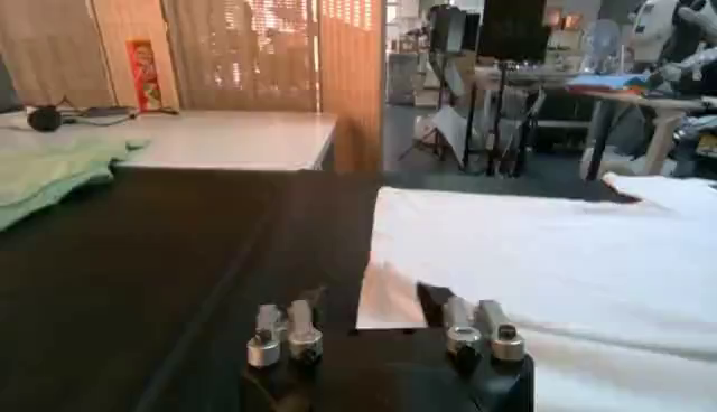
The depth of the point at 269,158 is 71 cm.
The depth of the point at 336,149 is 121 cm.
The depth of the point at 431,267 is 37 cm.
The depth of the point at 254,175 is 62 cm.
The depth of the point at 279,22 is 123 cm.
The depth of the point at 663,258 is 38 cm.
